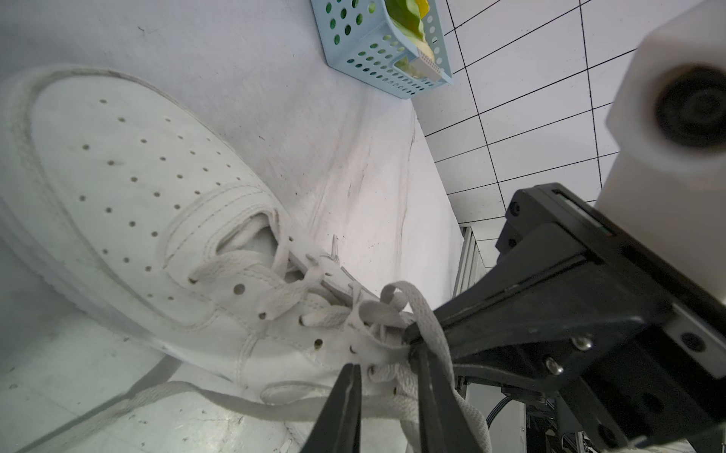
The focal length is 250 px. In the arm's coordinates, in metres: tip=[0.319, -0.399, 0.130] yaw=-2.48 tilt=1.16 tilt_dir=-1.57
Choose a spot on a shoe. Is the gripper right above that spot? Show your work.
Shoe: pixel (140, 214)
Spot straight below the gripper: (333, 366)
Offset right in the image: about -0.068 m
Offset up in the image: about 0.049 m
Image right, in the arm's axes = (cos(yaw), sin(yaw)) = (cos(-2.48), sin(-2.48)) = (-0.789, -0.614)
Image up, in the arm's axes = (-sin(yaw), cos(yaw)) = (0.614, -0.789)
Move = offset right * image right + offset up * image up = -0.068 * (-0.789, -0.614) + 0.049 * (0.614, -0.789) = (0.084, 0.003) m
New position = tip + move = (0.319, -0.399) + (0.084, 0.003) = (0.403, -0.396) m
Distance to move = sqrt(0.084^2 + 0.003^2) = 0.084 m
Lined up (within 0.02 m)? 0.084 >= 0.02, so no
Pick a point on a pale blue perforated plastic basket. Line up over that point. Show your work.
Pale blue perforated plastic basket: pixel (364, 43)
Spot straight below the gripper: (333, 366)
Offset right in the image: about 0.044 m
Offset up in the image: about 0.247 m
Image right, in the arm's axes = (cos(yaw), sin(yaw)) = (cos(-2.48), sin(-2.48)) = (-0.789, -0.614)
Image up, in the arm's axes = (-sin(yaw), cos(yaw)) = (0.614, -0.789)
Move = offset right * image right + offset up * image up = 0.044 * (-0.789, -0.614) + 0.247 * (0.614, -0.789) = (0.117, -0.222) m
New position = tip + move = (0.319, -0.399) + (0.117, -0.222) = (0.436, -0.621) m
Distance to move = sqrt(0.117^2 + (-0.222)^2) = 0.251 m
Already lined up (within 0.02 m)? 0.251 >= 0.02, so no
